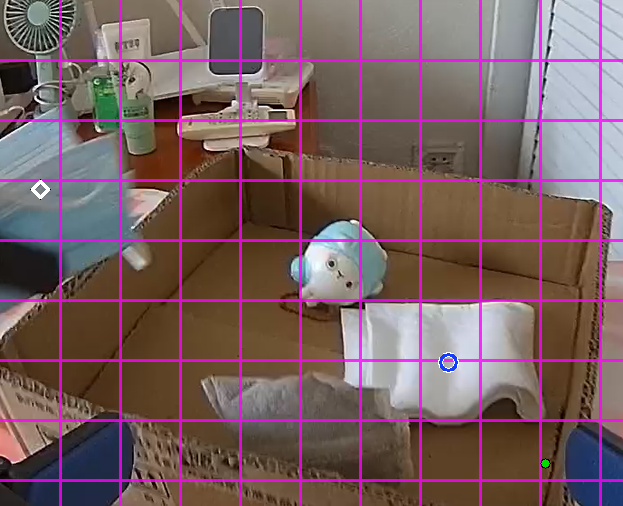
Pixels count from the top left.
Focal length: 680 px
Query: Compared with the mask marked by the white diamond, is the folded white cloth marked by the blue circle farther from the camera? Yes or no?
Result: Yes
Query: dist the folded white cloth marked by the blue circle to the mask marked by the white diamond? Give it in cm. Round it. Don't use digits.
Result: Twenty-two centimetres
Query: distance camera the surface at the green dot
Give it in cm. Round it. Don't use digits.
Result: Twenty-eight centimetres
